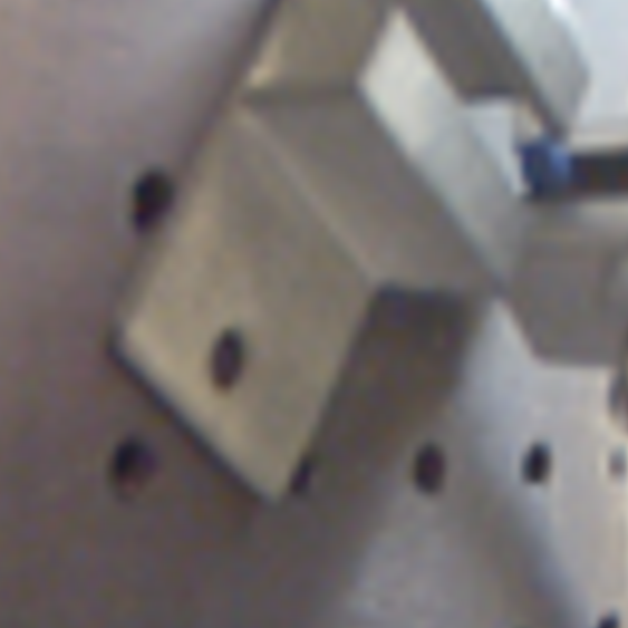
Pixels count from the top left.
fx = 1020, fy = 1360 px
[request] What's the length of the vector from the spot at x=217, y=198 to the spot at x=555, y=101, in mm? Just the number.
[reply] 43
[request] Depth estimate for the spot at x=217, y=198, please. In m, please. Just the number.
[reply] 0.123
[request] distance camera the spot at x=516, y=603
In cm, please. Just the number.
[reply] 16.4
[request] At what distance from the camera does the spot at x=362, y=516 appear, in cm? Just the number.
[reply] 14.3
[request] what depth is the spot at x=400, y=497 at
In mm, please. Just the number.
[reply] 147
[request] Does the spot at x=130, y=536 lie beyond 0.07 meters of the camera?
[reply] Yes.
